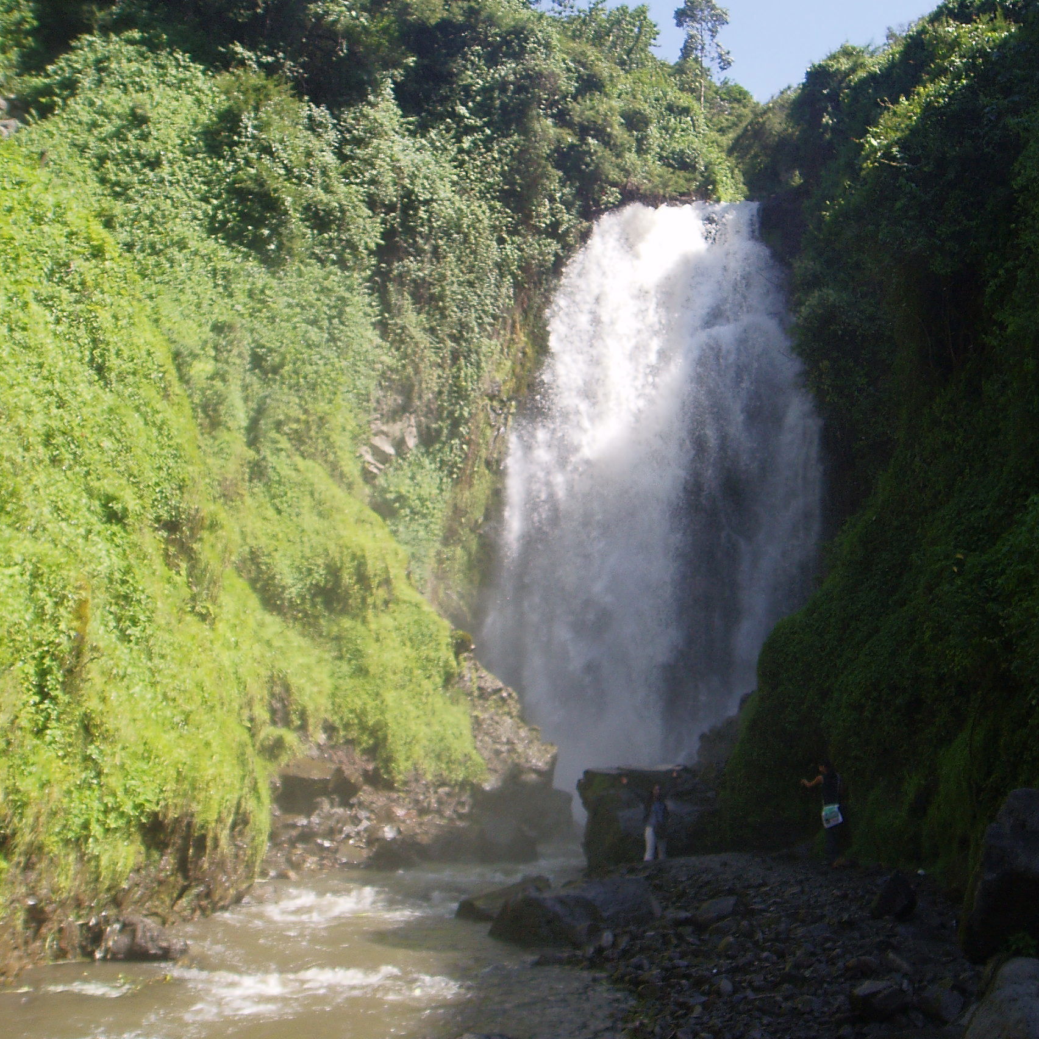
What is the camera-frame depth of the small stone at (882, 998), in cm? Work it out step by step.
Edge pixels: (849, 1000), (909, 1000)
True span parallel to the image plane ≈ 40.2 cm
Span in the image = 909 - 849 = 60 px
Focal length ≈ 940 px
Distance = focal length · true span / span in the image = 940 · 40.2 / 60 = 629.8 cm
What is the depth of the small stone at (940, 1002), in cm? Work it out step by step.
Edge pixels: (918, 996), (959, 1015)
True span parallel to the image plane ≈ 29.6 cm
Span in the image = √((959 - 918)² + (1015 - 996)²) = 45 px
Distance = focal length · true span / span in the image = 940 · 29.6 / 45 = 618.3 cm
